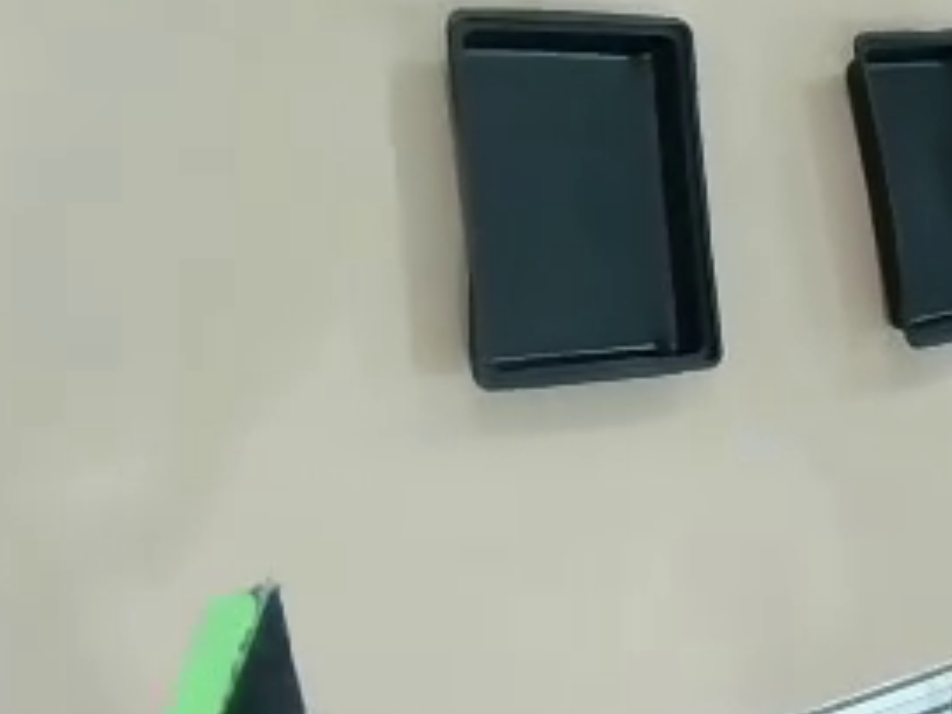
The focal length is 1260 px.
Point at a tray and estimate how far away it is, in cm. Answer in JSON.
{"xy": [575, 106], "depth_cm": 67.5}
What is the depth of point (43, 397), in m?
0.533
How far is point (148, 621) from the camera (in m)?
0.540
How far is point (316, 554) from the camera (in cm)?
58.2
